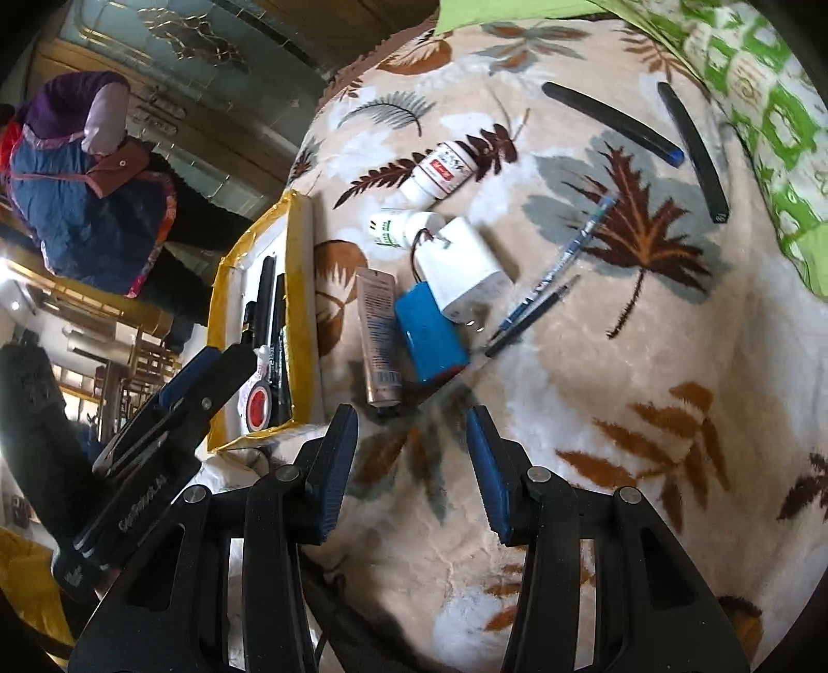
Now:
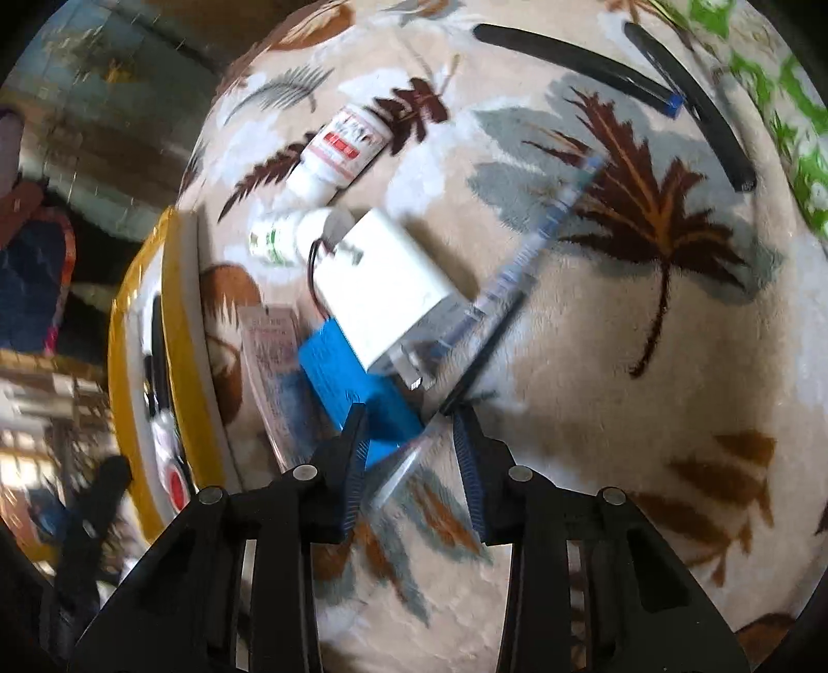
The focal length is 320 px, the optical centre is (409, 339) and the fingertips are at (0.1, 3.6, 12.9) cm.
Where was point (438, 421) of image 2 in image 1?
[480, 355]
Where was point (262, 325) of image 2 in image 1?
[372, 282]
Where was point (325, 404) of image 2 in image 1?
[407, 341]
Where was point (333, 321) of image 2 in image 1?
[425, 283]
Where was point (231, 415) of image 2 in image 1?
[327, 350]
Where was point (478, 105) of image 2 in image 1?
[538, 152]
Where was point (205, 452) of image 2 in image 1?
[302, 373]
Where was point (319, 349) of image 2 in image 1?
[410, 303]
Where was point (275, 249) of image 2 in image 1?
[388, 234]
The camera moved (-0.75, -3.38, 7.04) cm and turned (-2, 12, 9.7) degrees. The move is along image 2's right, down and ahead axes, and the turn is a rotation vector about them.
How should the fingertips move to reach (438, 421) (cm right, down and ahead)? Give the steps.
Same point in image 1: (480, 355)
Lens distortion: small
With the camera's turn undone = (480, 355) rotated by (2, -12, -9.7) degrees = (413, 337)
Parallax in y = 337 - 421 = -84 px
Pixels from centre = 337 - 339 = -2 px
Depth = (focal length × move down - pixels from centre × move ahead) / parallax = (320 × (-3.38) - (-2) × 7.04) / (-84) = (-1081.6 - (-14.08)) / (-84) = -1067.52 / (-84) = 12.7 cm
Right of the camera = (x - centre x) × depth / focal length = (438 - 409) × 12.7 / 320 = 1.2 cm
Down from the camera = (y - centre y) × depth / focal length = (421 - 339) × 12.7 / 320 = 3.3 cm
Offset = (right, down, depth) - fingertips = (1.2, 3.3, 12.7) - (0.1, 3.6, 12.9) = (1.1, -0.3, -0.2) cm
Is that point where the fingertips would close? yes
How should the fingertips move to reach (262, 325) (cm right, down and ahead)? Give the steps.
Same point in image 1: (372, 282)
Lens distortion: small
With the camera's turn undone = (372, 282) rotated by (2, -12, -9.7) degrees = (290, 281)
Parallax in y = 281 - 325 = -44 px
Pixels from centre = 281 - 339 = -58 px
Depth = (focal length × move down - pixels from centre × move ahead) / parallax = (320 × (-3.38) - (-58) × 7.04) / (-44) = (-1081.6 - (-408.32)) / (-44) = -673.28 / (-44) = 15.3 cm
Right of the camera ≈ -7.6 cm
Down from the camera ≈ -0.7 cm
Offset = (right, down, depth) - fingertips = (-7.6, -0.7, 15.3) - (0.1, 3.6, 12.9) = (-7.7, -4.3, 2.4) cm
Is that point where the fingertips would close? no
